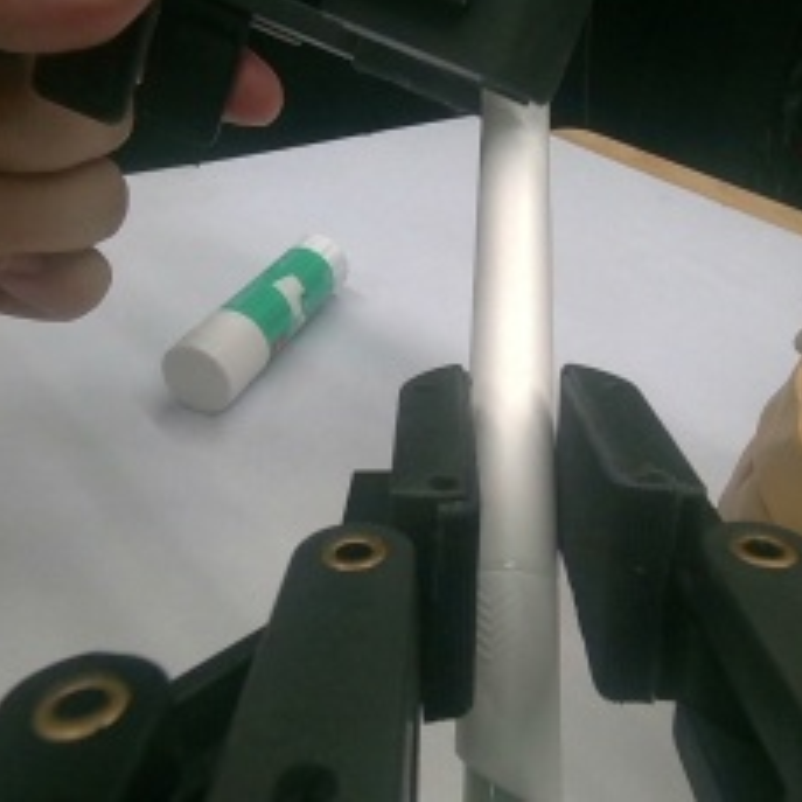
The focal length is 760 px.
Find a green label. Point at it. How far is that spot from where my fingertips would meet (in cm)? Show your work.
Where the fingertips would meet: pixel (492, 425), depth ≈ 11.2 cm
Green label: pixel (253, 323), depth ≈ 25.9 cm
Forward = object depth − fingertip depth = 25.9 − 11.2 = 14.7 cm
Right of the fingertips ≈ -6.9 cm
Down from the fingertips ≈ -2.6 cm
Straight-line distance = √(forward² + right² + down²) = √(14.7² + (-6.9)² + (-2.6)²) = 16.4 cm
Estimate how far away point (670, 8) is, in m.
1.30
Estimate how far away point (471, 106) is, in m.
0.17
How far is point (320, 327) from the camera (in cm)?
30.3
